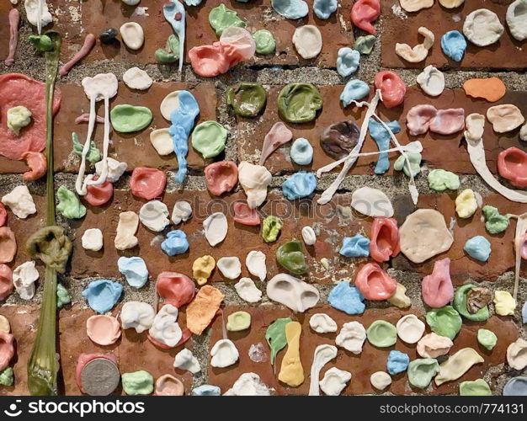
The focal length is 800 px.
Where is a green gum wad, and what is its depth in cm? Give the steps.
Location: (277, 336)
Edge pixels: (271, 363), (280, 318)
Apparent size = sqrt((280 - 271)^2 + (363 - 318)^2) = 46 px
Actual size: about 2.8 cm
Distance = focal length * actual size / apparent size = 800 * 2.8 / 46 = 48.7 cm
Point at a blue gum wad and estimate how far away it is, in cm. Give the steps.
Location: (382, 142)
Edge pixels: (382, 125), (382, 173)
Apparent size = 173 - 125 = 48 px
Actual size: about 2.9 cm
Distance = focal length * actual size / apparent size = 800 * 2.9 / 48 = 48.3 cm
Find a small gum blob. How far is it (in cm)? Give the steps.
Location: (292, 292)
Edge pixels: (267, 283), (317, 301)
Apparent size = sqrt((317 - 267)^2 + (301 - 283)^2) = 53 px
Actual size: about 3.3 cm
Distance = focal length * actual size / apparent size = 800 * 3.3 / 53 = 49.8 cm
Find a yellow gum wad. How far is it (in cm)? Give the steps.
Location: (292, 357)
Edge pixels: (291, 386), (293, 322)
Apparent size = sqrt((293 - 291)^2 + (386 - 322)^2) = 64 px
Actual size: about 3.9 cm
Distance = focal length * actual size / apparent size = 800 * 3.9 / 64 = 48.8 cm
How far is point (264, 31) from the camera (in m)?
0.49
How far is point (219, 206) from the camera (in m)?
0.49
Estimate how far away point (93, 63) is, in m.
0.49
